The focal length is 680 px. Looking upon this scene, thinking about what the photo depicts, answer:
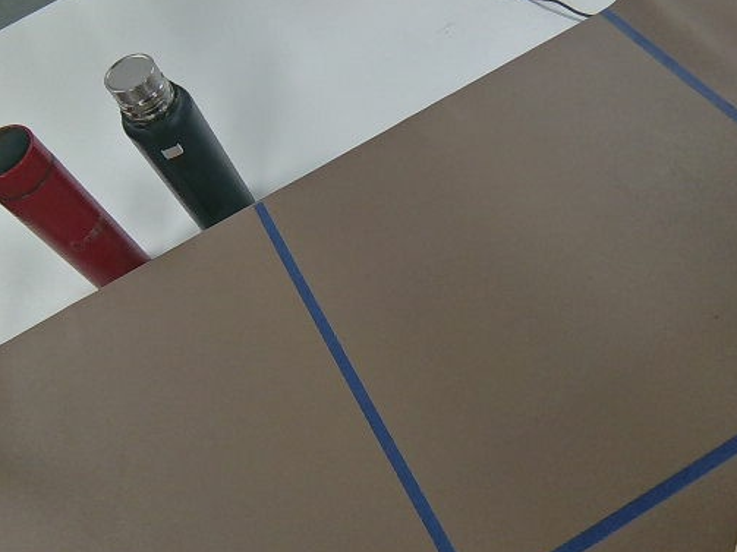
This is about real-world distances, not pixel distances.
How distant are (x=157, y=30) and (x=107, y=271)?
474 millimetres

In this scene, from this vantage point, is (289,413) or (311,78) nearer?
(289,413)

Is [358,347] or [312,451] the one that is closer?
[312,451]

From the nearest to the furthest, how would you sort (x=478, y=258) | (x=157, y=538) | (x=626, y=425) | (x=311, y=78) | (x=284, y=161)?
(x=626, y=425) → (x=157, y=538) → (x=478, y=258) → (x=284, y=161) → (x=311, y=78)

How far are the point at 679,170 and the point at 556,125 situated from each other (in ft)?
0.381

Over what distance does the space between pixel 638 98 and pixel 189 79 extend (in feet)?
1.940

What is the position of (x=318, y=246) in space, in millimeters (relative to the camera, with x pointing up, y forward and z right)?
(27, 619, -45)

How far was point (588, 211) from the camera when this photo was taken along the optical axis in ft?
1.890

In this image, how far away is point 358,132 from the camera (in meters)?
0.818

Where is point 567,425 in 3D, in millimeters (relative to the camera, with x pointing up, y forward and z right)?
(-108, 492, 144)

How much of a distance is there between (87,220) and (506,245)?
39.7 centimetres

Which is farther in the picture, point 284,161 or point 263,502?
point 284,161

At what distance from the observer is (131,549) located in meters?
0.517

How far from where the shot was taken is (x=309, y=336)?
1.887 ft

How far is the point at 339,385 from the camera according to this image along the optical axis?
0.546 m

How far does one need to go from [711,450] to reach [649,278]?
137 mm

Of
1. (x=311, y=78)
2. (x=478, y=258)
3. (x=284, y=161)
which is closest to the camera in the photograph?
(x=478, y=258)

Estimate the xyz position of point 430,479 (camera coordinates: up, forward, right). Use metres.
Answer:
(-0.147, 0.494, 0.044)

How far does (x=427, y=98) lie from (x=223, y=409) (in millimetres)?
457

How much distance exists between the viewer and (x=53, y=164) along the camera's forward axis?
612 millimetres

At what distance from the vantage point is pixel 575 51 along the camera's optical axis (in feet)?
2.191

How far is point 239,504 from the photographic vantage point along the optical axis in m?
0.517

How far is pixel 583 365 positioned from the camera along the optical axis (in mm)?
511
